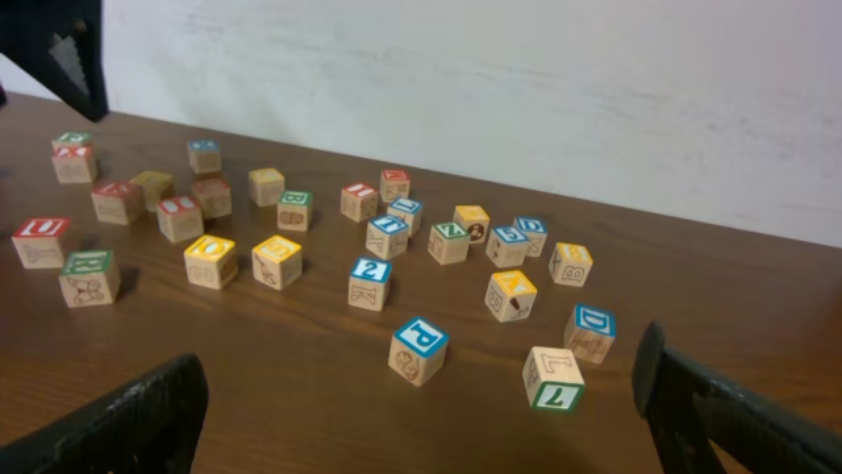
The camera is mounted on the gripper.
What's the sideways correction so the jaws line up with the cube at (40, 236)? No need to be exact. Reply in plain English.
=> Measured left/right from the fingertips, the cube at (40, 236) sits 0.30 m to the left.
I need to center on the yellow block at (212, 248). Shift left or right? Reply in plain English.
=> The yellow block at (212, 248) lies to the gripper's left.
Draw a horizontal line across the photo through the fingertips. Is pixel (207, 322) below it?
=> No.
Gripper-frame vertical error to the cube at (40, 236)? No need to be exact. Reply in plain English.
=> The up/down move of the end effector in its own frame that lines it up with the cube at (40, 236) is 0.07 m down.
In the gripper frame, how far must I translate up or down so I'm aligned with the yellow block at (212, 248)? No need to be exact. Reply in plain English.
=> The up/down offset of the yellow block at (212, 248) from the tool axis, in gripper coordinates, is 0.08 m down.
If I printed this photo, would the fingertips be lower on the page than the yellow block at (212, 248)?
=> Yes.
